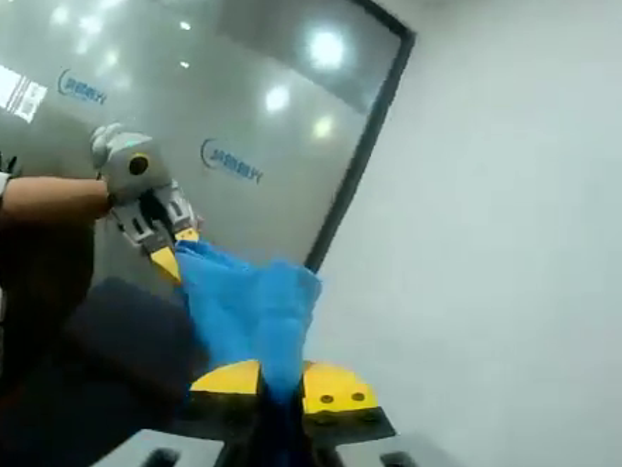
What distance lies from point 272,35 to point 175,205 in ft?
3.37

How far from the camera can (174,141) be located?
0.92 metres

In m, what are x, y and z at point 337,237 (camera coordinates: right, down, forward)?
(0.103, 0.016, 1.144)

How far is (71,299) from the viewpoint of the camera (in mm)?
859

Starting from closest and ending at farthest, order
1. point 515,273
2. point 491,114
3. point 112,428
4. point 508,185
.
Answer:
point 112,428, point 515,273, point 508,185, point 491,114

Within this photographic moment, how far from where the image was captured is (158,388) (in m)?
0.46

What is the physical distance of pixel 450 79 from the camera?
86.7 cm

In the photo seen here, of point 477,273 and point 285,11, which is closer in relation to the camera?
point 477,273

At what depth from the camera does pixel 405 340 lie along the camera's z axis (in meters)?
0.65

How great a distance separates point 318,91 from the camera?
1.09m

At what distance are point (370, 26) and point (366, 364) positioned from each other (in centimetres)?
139.3

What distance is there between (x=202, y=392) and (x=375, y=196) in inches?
39.37

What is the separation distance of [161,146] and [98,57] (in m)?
0.46

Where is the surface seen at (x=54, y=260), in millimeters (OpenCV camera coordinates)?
(-952, 110, 806)

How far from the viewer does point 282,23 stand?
3.259 feet

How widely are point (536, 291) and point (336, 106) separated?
995mm

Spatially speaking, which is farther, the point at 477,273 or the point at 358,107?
the point at 358,107

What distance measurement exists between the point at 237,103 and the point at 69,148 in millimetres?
652

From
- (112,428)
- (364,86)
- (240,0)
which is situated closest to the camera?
(112,428)

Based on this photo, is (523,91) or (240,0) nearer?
(523,91)

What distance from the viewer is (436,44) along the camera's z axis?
101.6 centimetres

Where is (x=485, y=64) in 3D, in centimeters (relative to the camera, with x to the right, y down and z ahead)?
(57.6, -53.1, 72.1)

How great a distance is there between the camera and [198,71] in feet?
2.98
